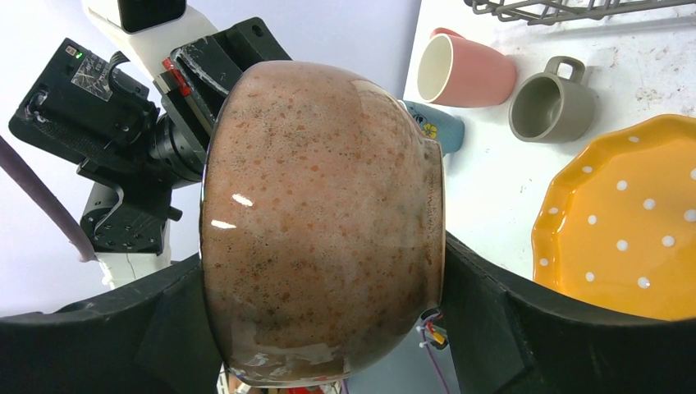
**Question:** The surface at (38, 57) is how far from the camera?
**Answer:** Maybe 545mm.

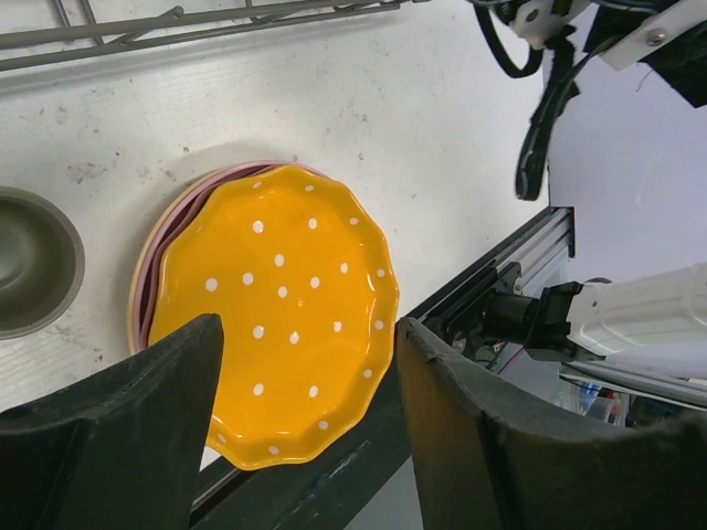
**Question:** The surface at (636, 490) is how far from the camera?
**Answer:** Maybe 40mm.

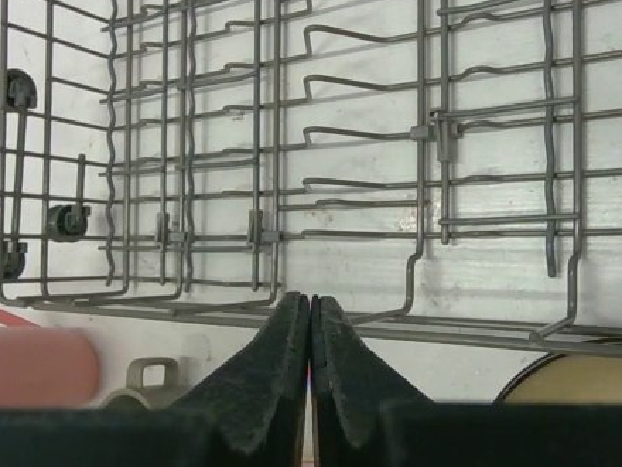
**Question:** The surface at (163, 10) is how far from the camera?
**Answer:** Maybe 460mm.

